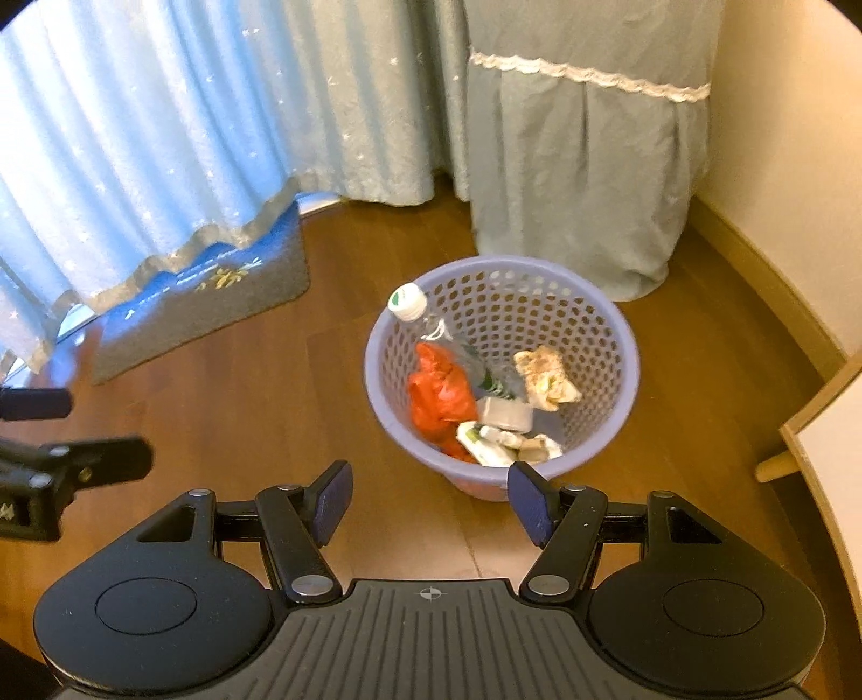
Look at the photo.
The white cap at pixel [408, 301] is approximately 3.4 cm in width.
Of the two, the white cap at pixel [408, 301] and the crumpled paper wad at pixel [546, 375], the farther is the crumpled paper wad.
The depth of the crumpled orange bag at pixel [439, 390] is 37.5 cm.
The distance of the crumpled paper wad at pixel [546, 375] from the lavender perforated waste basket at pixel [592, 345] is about 6.2 cm.
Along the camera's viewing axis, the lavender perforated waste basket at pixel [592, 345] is 37.8 cm out.
